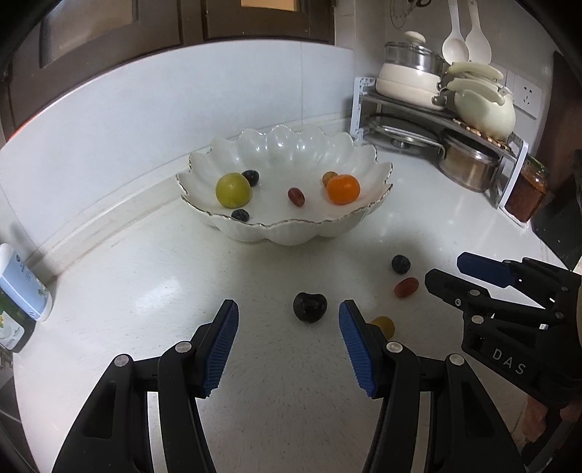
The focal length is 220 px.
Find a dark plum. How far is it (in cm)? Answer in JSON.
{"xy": [309, 306], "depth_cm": 18.4}
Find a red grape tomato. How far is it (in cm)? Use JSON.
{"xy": [406, 286], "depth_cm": 20.2}
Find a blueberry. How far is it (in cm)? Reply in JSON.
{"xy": [401, 263], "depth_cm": 22.3}
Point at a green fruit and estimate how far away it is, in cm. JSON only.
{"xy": [233, 189], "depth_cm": 27.8}
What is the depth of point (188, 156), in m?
0.33
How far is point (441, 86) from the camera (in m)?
0.29
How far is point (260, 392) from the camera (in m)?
0.15
